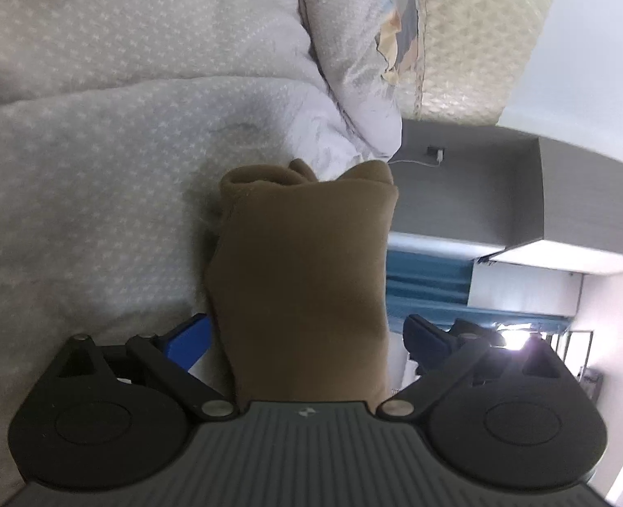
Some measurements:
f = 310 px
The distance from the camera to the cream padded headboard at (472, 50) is 0.671 meters.
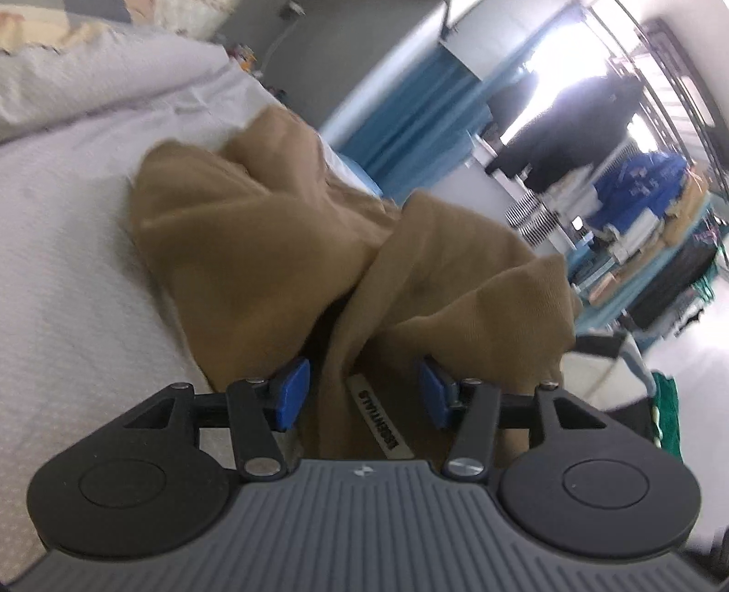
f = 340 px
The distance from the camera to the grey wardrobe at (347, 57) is 1.193 meters.
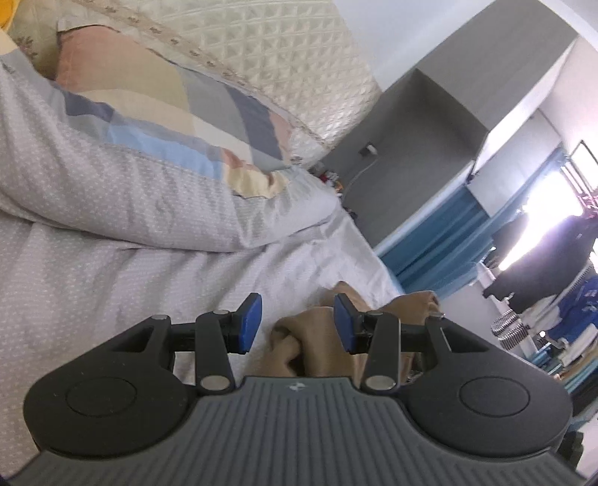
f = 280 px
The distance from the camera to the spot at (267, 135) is 0.705 meters.
